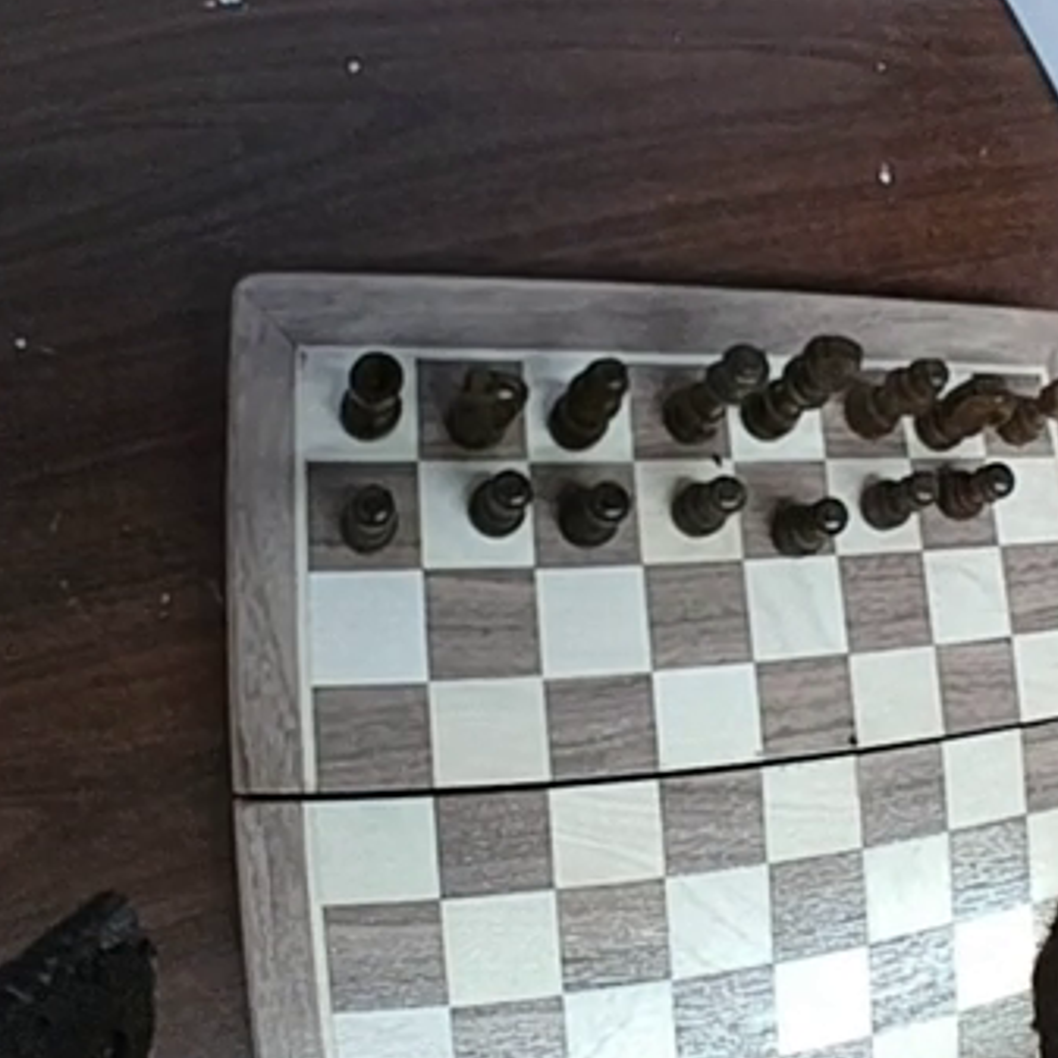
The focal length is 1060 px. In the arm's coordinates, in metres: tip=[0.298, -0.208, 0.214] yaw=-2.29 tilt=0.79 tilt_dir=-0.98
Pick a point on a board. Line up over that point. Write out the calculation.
Board: pixel (660, 836)
Where the gripper would land: (429, 846)
Gap right in the picture ≈ 0.063 m
Gap up in the picture ≈ 0.003 m
Picture right, in the arm's axes = (cos(yaw), sin(yaw)) = (cos(-2.29), sin(-2.29)) = (-0.659, -0.752)
Picture up, in the arm's axes = (-sin(yaw), cos(yaw)) = (0.752, -0.659)
Move = gap right × picture right + gap up × picture up = 0.063 × (-0.659, -0.752) + 0.003 × (0.752, -0.659) = (-0.039, -0.049) m
Target = tip + move = (0.298, -0.208) + (-0.039, -0.049) = (0.259, -0.257) m
Distance to move = √((-0.039)² + (-0.049)²) = 0.063 m
Already lined up (within 0.02 m)? 0.063 ≥ 0.02, so no
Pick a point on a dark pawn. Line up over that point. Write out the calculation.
Dark pawn: pixel (707, 503)
Where the gripper would land: (429, 846)
Gap right in the picture ≈ 0.069 m
Gap up in the picture ≈ 0.091 m
Picture right, in the arm's axes = (cos(yaw), sin(yaw)) = (cos(-2.29), sin(-2.29)) = (-0.659, -0.752)
Picture up, in the arm's axes = (-sin(yaw), cos(yaw)) = (0.752, -0.659)
Move = gap right × picture right + gap up × picture up = 0.069 × (-0.659, -0.752) + 0.091 × (0.752, -0.659) = (0.023, -0.112) m
Target = tip + move = (0.298, -0.208) + (0.023, -0.112) = (0.321, -0.320) m
Distance to move = √(0.023² + (-0.112)²) = 0.114 m
Already lined up (within 0.02 m)? 0.114 ≥ 0.02, so no
